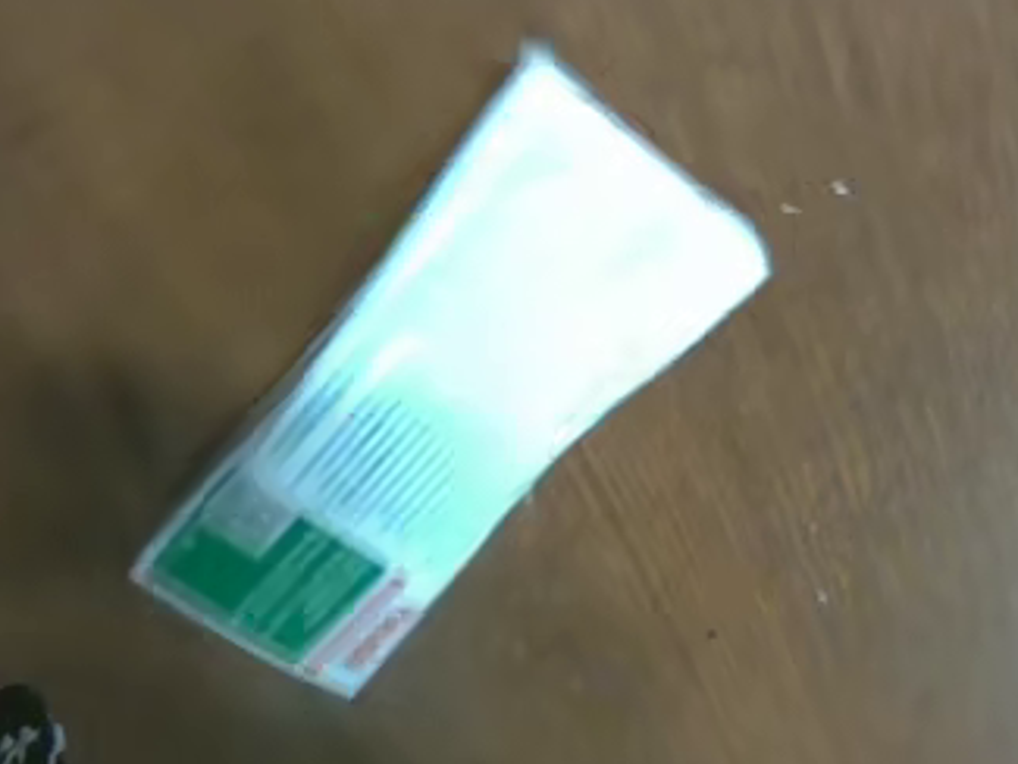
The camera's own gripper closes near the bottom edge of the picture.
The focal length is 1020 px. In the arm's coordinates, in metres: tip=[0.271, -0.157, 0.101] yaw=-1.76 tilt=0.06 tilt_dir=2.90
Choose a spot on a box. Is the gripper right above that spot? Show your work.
Box: pixel (452, 377)
Where the gripper would land: (549, 351)
Error right in the image ≈ -0.015 m
Error up in the image ≈ -0.005 m
Image right, in the arm's axes = (cos(yaw), sin(yaw)) = (cos(-1.76), sin(-1.76)) = (-0.188, -0.982)
Image up, in the arm's axes = (-sin(yaw), cos(yaw)) = (0.982, -0.188)
Move = error right · image right + error up · image up = -0.015 · (-0.188, -0.982) + (-0.005) · (0.982, -0.188) = (-0.002, 0.016) m
Goal = tip + move = (0.271, -0.157) + (-0.002, 0.016) = (0.269, -0.141) m
Length of the move = √((-0.002)² + 0.016²) = 0.016 m
Lined up (within 0.02 m)? 0.016 < 0.02, so yes
